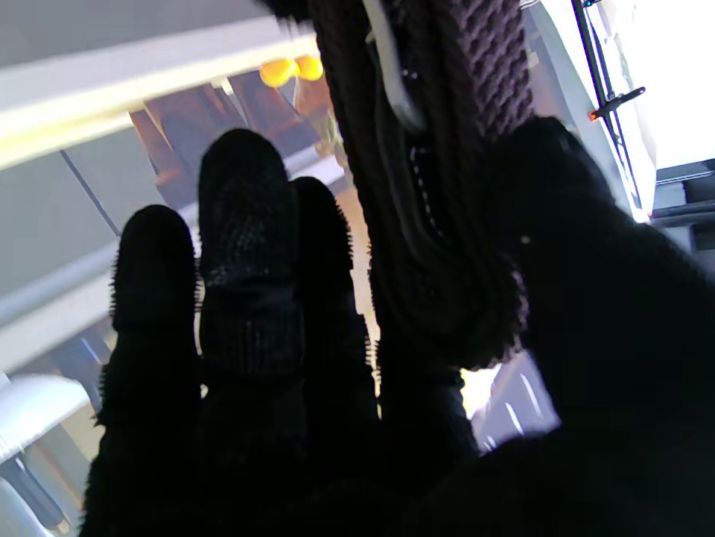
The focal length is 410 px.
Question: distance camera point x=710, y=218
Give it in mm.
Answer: 3803 millimeters

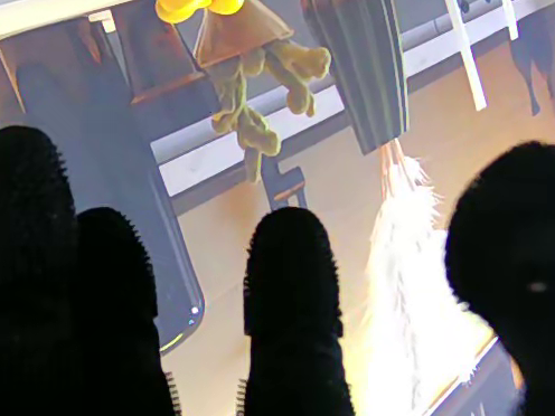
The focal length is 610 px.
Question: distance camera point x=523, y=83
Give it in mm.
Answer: 890 millimeters

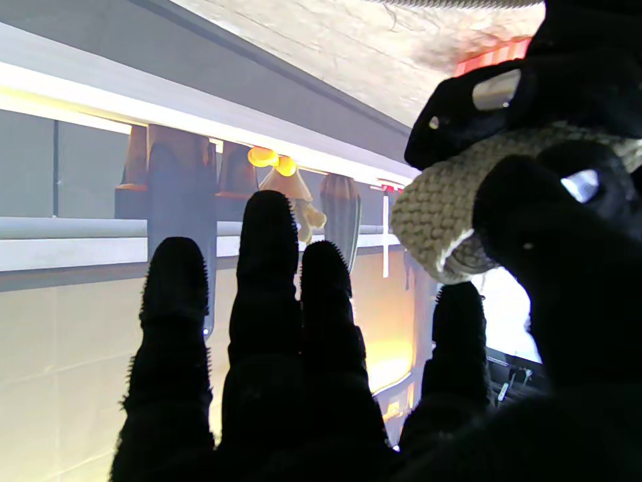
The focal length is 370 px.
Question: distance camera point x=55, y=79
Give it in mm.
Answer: 322 millimeters

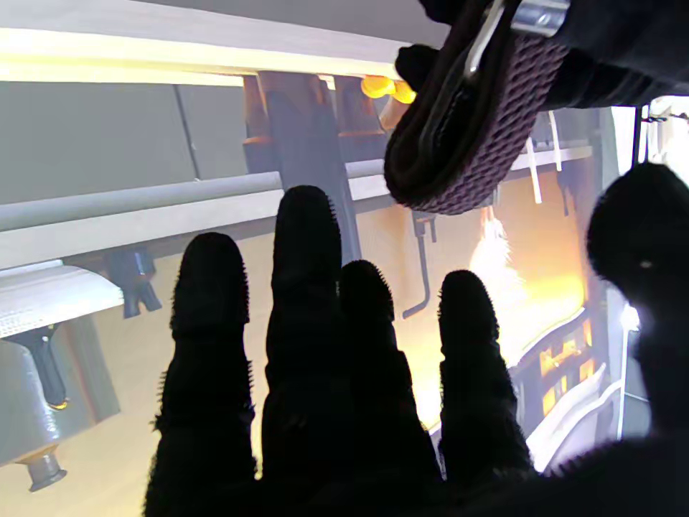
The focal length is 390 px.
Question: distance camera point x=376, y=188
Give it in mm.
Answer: 505 millimeters

